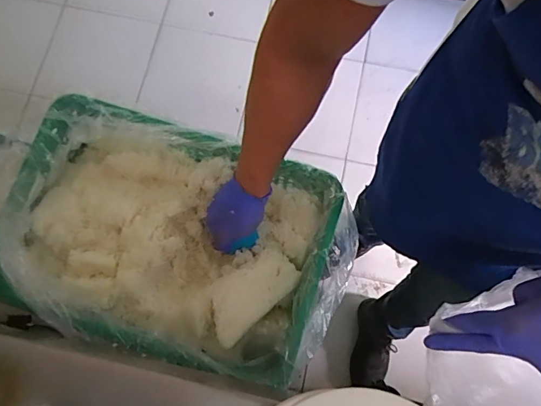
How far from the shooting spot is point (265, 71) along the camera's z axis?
0.434m

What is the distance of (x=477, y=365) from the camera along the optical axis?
1.454ft

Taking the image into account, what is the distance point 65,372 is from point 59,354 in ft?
0.082

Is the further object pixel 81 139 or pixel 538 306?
pixel 81 139

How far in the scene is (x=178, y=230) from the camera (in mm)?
691

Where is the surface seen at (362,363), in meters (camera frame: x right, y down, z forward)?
(0.270, 0.474, 1.212)

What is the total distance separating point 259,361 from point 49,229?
39.1cm

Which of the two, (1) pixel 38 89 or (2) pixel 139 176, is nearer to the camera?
(2) pixel 139 176

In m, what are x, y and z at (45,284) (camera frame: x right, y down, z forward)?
(-0.324, 0.117, 0.583)

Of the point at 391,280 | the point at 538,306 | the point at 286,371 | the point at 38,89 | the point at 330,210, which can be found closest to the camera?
the point at 538,306

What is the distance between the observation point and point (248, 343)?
0.672 metres

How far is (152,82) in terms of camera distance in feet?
4.815

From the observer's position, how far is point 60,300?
585 millimetres

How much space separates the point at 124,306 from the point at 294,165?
34.9 centimetres

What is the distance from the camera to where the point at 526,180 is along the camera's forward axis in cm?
36.9

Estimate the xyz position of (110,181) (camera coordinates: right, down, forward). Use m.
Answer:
(-0.269, -0.035, 0.690)

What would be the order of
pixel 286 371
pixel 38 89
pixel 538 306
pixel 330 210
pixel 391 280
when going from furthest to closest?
pixel 38 89, pixel 391 280, pixel 330 210, pixel 286 371, pixel 538 306

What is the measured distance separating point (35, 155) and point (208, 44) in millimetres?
1030

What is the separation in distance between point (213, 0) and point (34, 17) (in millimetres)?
620

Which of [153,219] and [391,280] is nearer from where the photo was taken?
[153,219]

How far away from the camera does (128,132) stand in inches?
25.55

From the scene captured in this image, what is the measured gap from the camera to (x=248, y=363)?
64.6cm

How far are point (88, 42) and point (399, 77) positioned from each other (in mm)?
1120
